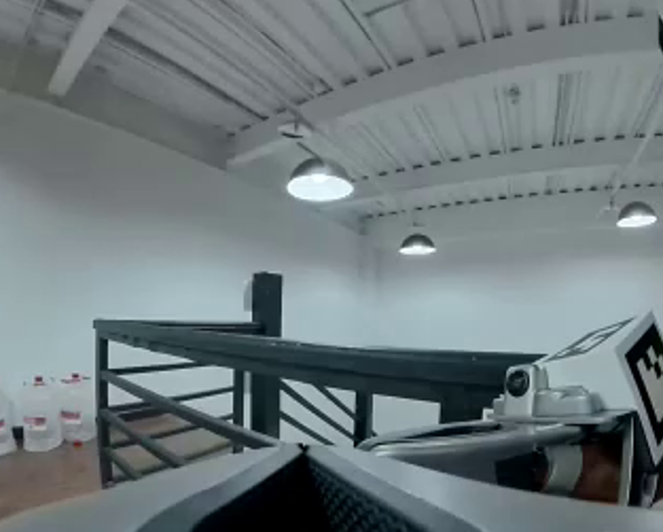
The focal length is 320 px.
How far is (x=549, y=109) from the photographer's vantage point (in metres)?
2.736

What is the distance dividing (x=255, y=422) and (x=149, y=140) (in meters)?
2.562

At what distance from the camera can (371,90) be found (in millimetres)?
2445

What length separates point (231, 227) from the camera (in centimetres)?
339.9

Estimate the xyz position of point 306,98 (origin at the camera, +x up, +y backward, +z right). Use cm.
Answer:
(151.9, -274.8, -20.8)

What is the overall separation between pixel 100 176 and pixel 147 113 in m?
0.769

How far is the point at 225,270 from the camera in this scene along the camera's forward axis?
3285mm

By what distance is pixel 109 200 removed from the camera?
2258mm

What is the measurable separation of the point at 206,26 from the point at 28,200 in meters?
1.747

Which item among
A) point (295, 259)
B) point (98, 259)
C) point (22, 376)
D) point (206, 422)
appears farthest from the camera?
point (295, 259)

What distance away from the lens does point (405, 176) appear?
4.230 m

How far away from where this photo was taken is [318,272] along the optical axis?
4841 millimetres

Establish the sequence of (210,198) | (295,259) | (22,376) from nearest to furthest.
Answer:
(22,376), (210,198), (295,259)

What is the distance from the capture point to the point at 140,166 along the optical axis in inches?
98.37

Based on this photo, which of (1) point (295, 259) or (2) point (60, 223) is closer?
(2) point (60, 223)

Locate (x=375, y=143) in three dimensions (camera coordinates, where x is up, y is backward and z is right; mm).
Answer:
(1400, -3568, 514)

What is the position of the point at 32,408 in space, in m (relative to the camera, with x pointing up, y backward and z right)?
(-0.895, -1.444, -1.944)

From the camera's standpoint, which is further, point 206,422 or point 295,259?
point 295,259

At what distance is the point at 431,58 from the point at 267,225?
253.3 cm

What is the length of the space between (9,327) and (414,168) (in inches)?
178.58

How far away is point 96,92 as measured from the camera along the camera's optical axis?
2.095 metres

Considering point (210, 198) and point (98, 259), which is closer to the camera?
point (98, 259)

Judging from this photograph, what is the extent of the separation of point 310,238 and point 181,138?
2329 millimetres
